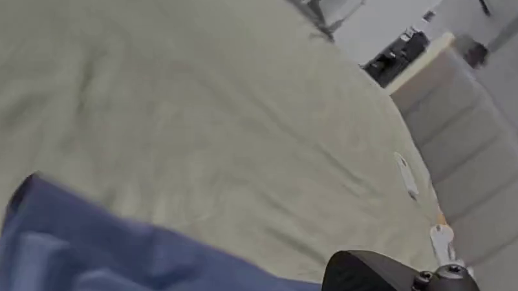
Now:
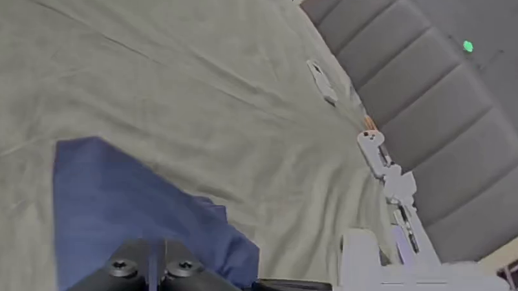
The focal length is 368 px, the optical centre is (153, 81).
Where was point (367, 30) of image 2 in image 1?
[450, 128]
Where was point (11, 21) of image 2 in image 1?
[191, 102]
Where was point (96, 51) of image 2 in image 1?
[250, 136]
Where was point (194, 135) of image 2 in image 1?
[317, 217]
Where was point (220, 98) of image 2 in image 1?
[333, 186]
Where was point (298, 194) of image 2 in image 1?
hidden
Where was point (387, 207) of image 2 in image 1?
out of view
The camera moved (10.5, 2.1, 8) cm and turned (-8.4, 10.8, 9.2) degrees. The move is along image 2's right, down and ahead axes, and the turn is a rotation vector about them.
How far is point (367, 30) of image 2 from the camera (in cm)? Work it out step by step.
Same point in image 1: (450, 128)
Lens distortion: too large to triangulate
Depth by eye ≈ 108.1 cm
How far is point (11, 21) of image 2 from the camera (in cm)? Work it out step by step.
Same point in image 1: (191, 102)
Lens distortion: too large to triangulate
Depth by eye ≈ 35.0 cm
